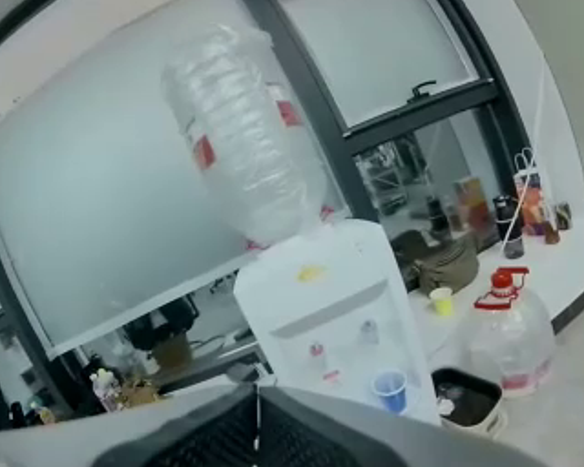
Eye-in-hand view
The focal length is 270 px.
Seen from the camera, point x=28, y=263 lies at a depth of 1024 mm.
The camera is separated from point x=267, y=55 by 531 mm.
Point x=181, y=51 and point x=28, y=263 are 1345 mm apart.
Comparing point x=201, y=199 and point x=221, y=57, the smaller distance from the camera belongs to point x=221, y=57.
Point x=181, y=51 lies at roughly 475 mm from the camera.
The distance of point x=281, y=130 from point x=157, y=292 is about 951 mm.
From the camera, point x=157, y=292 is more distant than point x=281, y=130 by 599 mm.
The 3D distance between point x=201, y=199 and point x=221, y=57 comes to 711 mm.
